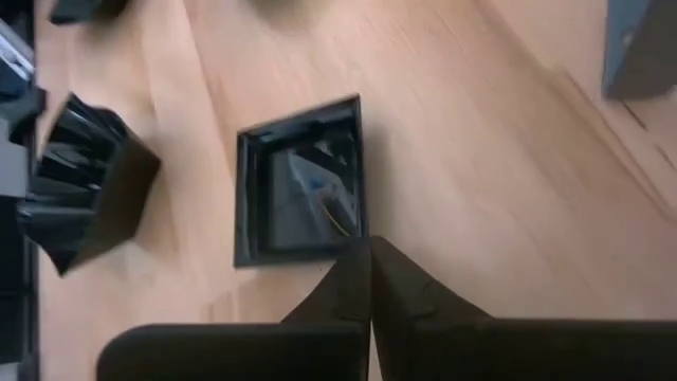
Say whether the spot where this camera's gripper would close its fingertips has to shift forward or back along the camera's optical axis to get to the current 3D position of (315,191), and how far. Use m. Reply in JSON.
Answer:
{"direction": "forward", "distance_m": 0.031}

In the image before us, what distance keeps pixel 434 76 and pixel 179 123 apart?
0.152 meters

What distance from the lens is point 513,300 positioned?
10.8 centimetres

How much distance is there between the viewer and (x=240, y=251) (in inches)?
5.63

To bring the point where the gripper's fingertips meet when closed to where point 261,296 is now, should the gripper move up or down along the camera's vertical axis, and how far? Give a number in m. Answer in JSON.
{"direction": "down", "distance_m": 0.028}

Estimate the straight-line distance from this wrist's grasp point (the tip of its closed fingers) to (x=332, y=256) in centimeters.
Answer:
2.2

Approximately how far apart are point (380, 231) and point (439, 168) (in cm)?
3.3

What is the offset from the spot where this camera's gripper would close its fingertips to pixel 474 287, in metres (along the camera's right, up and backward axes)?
(0.036, -0.013, -0.005)

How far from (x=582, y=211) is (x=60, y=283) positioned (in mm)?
301

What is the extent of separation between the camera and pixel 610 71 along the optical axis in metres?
0.100

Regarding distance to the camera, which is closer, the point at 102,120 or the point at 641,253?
the point at 641,253

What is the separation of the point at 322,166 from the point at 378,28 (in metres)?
0.069

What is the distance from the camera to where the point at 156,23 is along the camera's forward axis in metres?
0.244

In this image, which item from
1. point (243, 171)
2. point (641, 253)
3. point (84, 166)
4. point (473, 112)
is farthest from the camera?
point (84, 166)

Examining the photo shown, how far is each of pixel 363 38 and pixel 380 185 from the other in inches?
2.75

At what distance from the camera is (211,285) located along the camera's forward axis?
17.0cm

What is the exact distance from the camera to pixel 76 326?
0.710 ft

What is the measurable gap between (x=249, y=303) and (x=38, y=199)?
0.150 meters

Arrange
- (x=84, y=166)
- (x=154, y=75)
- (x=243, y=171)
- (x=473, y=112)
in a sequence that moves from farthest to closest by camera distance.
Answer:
(x=154, y=75) > (x=84, y=166) > (x=243, y=171) > (x=473, y=112)

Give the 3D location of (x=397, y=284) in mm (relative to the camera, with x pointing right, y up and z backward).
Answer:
(13, -19, -73)

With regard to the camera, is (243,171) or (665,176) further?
(243,171)

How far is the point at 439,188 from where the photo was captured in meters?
0.127

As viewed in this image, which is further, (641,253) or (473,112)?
(473,112)

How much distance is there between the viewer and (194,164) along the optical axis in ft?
0.637

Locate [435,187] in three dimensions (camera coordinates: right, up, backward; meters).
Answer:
(0.037, 0.002, -0.127)

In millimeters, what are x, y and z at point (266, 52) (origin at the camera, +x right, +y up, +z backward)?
(-37, 75, -184)

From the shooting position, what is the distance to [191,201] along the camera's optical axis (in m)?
0.189
